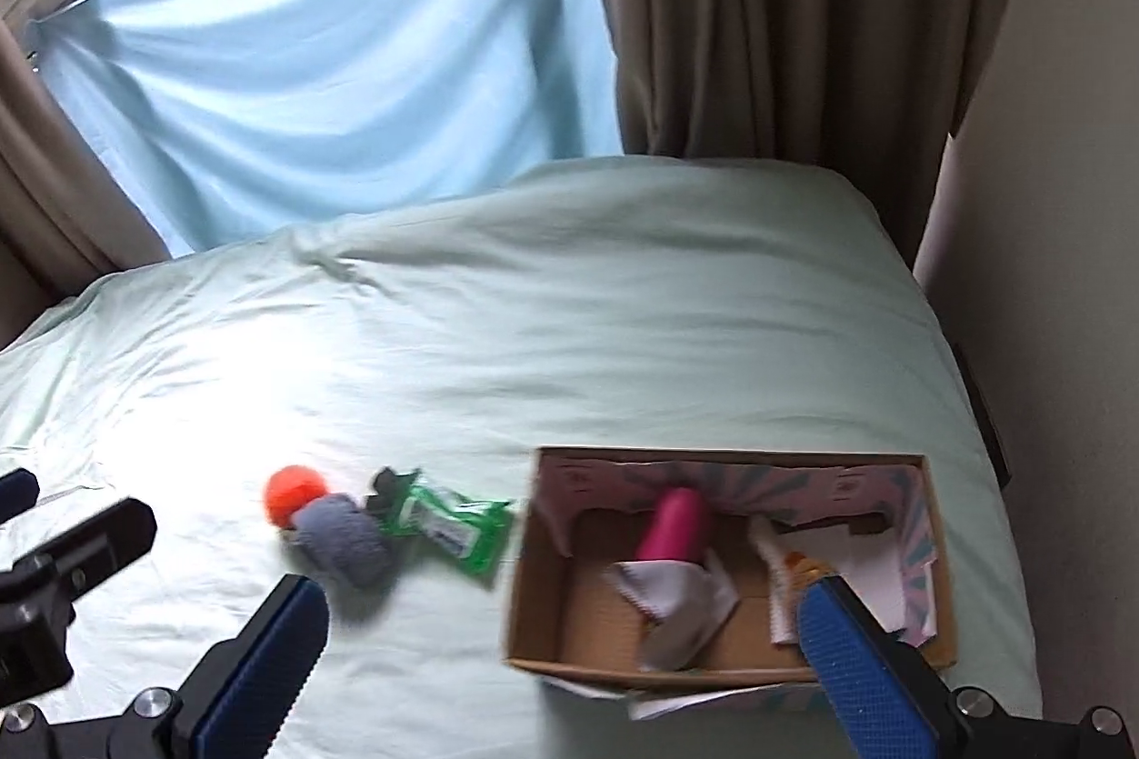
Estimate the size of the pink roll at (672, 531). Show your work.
Physical size ≈ 5.7 cm
Opposite edges: (671, 560), (674, 487)
Apparent size = √((674 − 671)² + (560 − 487)²) = 73 px
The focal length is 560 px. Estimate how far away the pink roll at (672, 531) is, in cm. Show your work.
Depth = focal length × physical size ÷ apparent size = 560 × 5.7 ÷ 73 = 43.7 cm
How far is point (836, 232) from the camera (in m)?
0.631
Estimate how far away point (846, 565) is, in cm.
41.9
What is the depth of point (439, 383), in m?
0.631
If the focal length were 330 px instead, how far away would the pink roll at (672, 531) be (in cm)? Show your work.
Depth = focal length × physical size ÷ apparent size = 330 × 5.7 ÷ 73 = 25.8 cm
